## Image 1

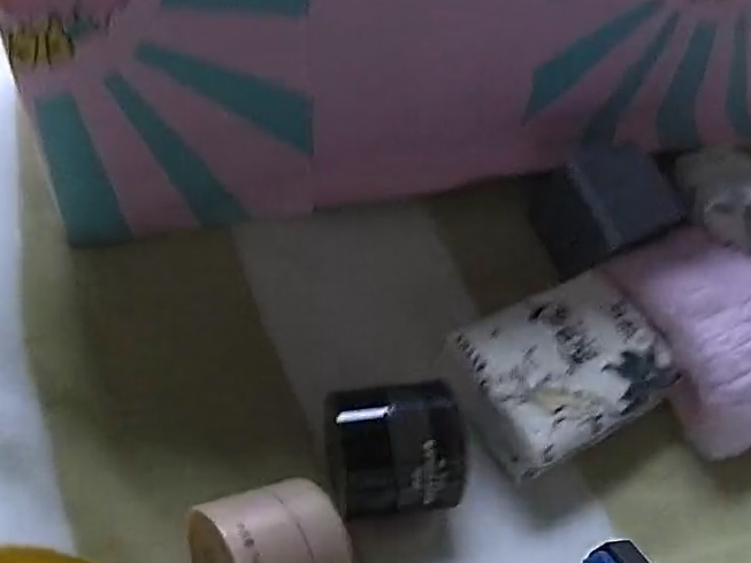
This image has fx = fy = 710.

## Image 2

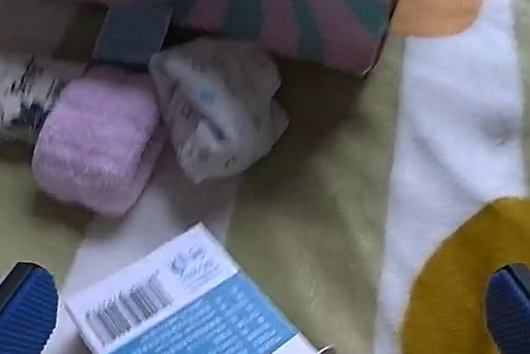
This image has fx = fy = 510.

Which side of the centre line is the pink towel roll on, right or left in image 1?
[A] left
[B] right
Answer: B
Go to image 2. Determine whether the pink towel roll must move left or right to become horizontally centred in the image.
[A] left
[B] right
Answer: B
